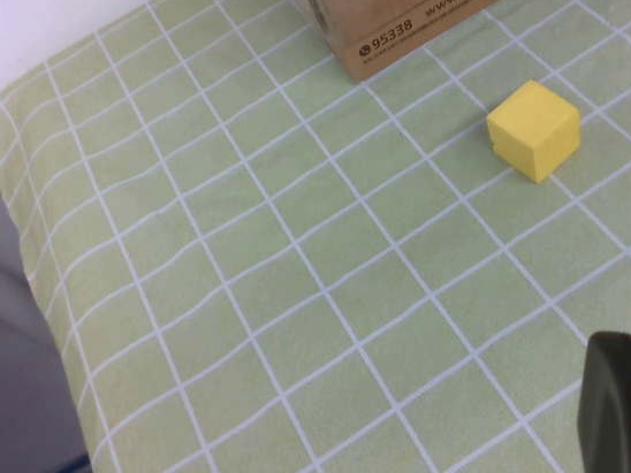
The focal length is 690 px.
Q1. Set the gripper width for the yellow foam cube seen at (532, 130): how wide is it (centimetres)? Answer in a sentence.
A1. From the image, the width of the yellow foam cube seen at (532, 130) is estimated at 4.8 centimeters.

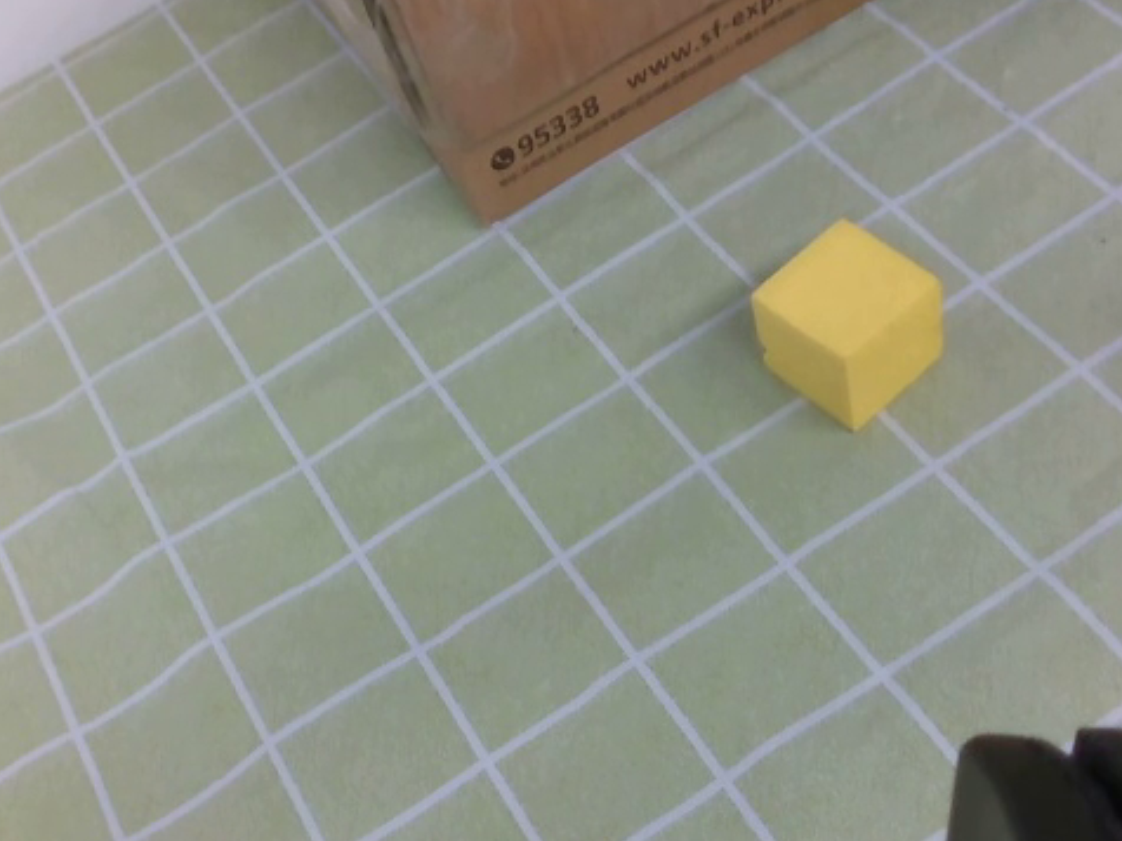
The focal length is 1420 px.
Q2. Set the gripper width for the yellow cube seen at (845, 319): how wide is it (centimetres)? Answer in a sentence.
A2. From the image, the width of the yellow cube seen at (845, 319) is estimated at 4.8 centimeters.

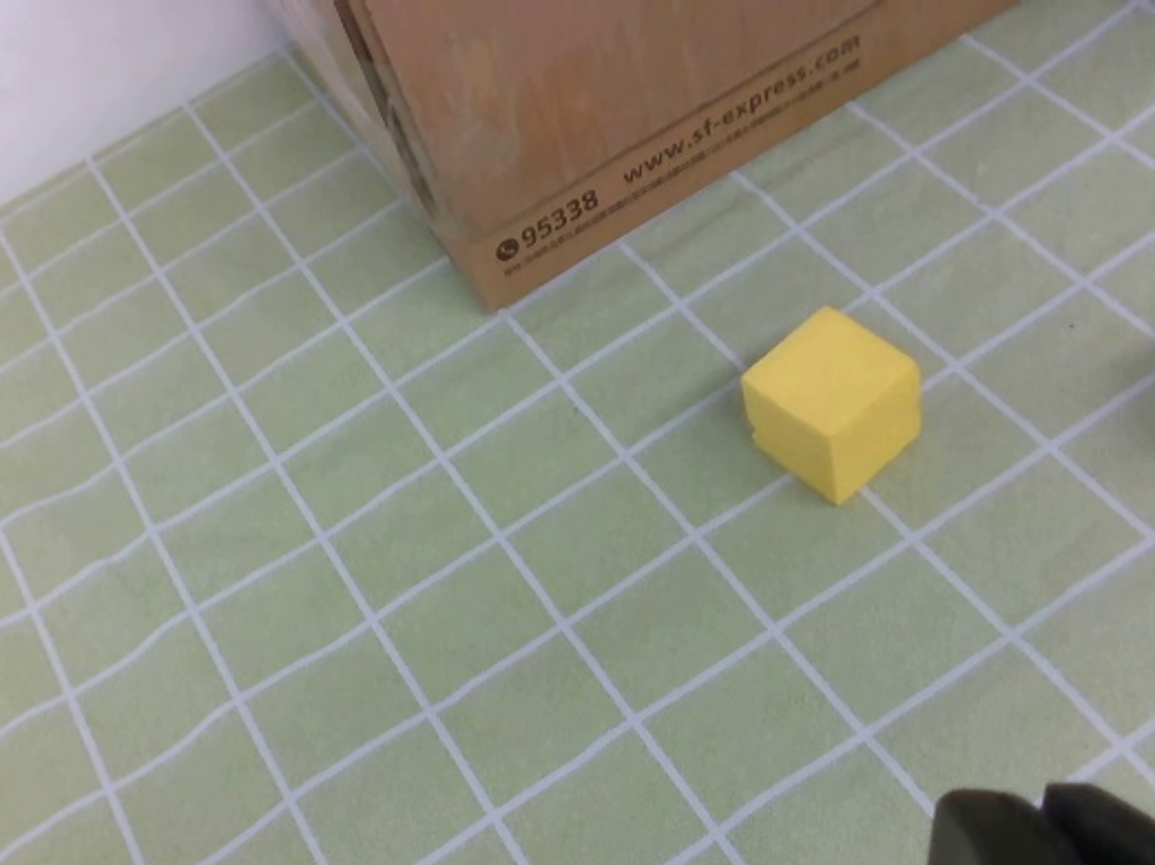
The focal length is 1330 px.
Q3. Set the gripper width for the yellow block seen at (833, 401): how wide is it (centimetres)? Answer in a sentence.
A3. From the image, the width of the yellow block seen at (833, 401) is estimated at 4.8 centimeters.

